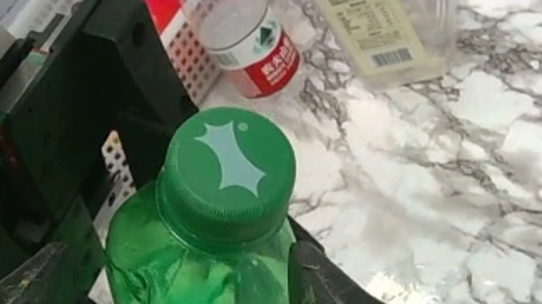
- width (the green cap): 2.8 centimetres
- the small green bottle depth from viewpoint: 15.3 centimetres
